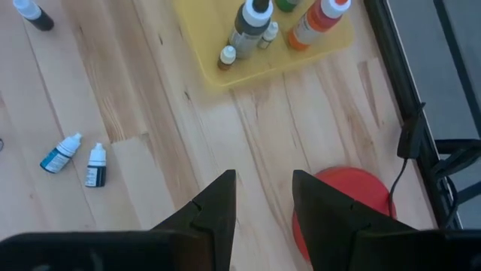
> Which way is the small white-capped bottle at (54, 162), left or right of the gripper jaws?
left
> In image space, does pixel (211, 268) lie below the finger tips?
yes
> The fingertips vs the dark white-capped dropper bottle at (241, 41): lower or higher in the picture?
lower
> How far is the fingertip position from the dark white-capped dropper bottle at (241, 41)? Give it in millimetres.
around 202 mm
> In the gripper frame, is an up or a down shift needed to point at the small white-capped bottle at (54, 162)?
down
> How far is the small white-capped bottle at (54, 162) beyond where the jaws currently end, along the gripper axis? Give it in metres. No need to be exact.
around 0.13 m
